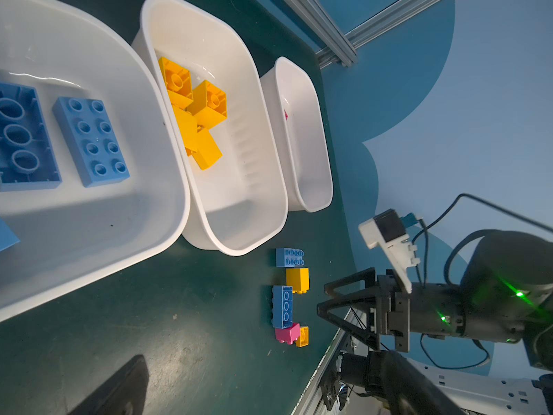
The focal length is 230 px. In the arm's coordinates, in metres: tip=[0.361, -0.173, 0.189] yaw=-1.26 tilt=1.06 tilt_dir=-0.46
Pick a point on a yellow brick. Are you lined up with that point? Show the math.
Yellow brick: at (296, 274)
Going straight down, the gripper lands at: (102, 316)
Gap right in the picture ≈ 0.298 m
Gap up in the picture ≈ 0.034 m
Picture right, in the arm's axes = (cos(yaw), sin(yaw)) = (cos(-1.26), sin(-1.26)) = (0.306, -0.952)
Picture up, in the arm's axes = (-sin(yaw), cos(yaw)) = (0.952, 0.306)
Move = gap right × picture right + gap up × picture up = 0.298 × (0.306, -0.952) + 0.034 × (0.952, 0.306) = (0.124, -0.273) m
New position = tip + move = (0.361, -0.173) + (0.124, -0.273) = (0.485, -0.446) m
Length of the move = √(0.124² + (-0.273)²) = 0.300 m
Lined up (within 0.02 m)? 0.300 ≥ 0.02, so no
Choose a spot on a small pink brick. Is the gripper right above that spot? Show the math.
Small pink brick: at (286, 334)
Going straight down, the gripper lands at: (102, 316)
Gap right in the picture ≈ 0.260 m
Gap up in the picture ≈ -0.056 m
Picture right, in the arm's axes = (cos(yaw), sin(yaw)) = (cos(-1.26), sin(-1.26)) = (0.306, -0.952)
Picture up, in the arm's axes = (-sin(yaw), cos(yaw)) = (0.952, 0.306)
Move = gap right × picture right + gap up × picture up = 0.260 × (0.306, -0.952) + (-0.056) × (0.952, 0.306) = (0.026, -0.265) m
New position = tip + move = (0.361, -0.173) + (0.026, -0.265) = (0.387, -0.438) m
Length of the move = √(0.026² + (-0.265)²) = 0.266 m
Lined up (within 0.02 m)? 0.266 ≥ 0.02, so no
